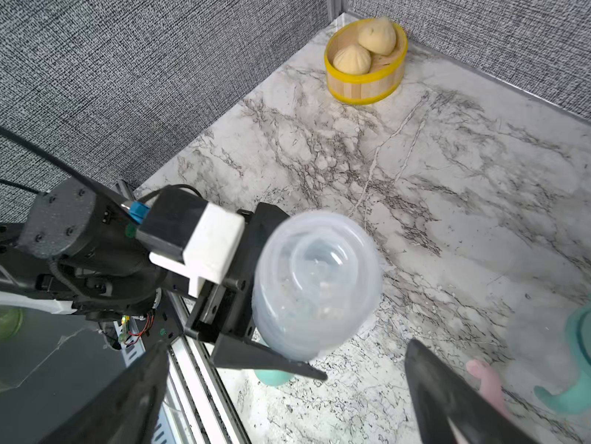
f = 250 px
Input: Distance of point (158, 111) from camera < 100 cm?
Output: Yep
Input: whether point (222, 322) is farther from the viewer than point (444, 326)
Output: Nope
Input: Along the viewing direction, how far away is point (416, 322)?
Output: 37.5 cm
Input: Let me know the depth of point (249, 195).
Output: 51.8 cm
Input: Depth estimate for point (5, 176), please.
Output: 47.9 cm
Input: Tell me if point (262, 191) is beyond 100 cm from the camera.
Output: Nope
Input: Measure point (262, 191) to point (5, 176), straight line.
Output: 52.0 cm
